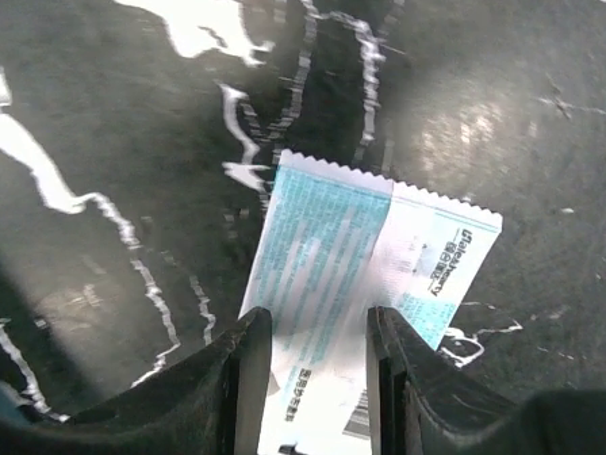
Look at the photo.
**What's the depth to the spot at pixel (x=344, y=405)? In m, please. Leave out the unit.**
0.164

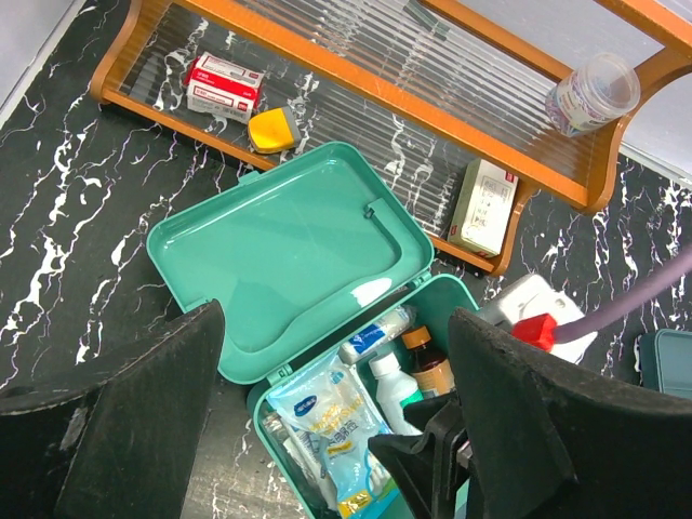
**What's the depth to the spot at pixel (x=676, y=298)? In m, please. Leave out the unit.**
0.624

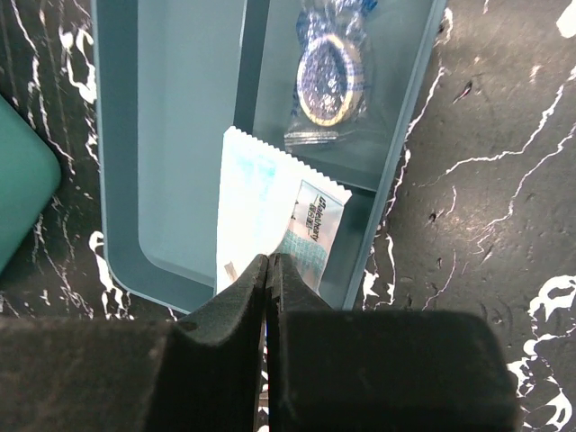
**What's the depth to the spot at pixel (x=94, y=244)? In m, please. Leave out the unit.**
0.263

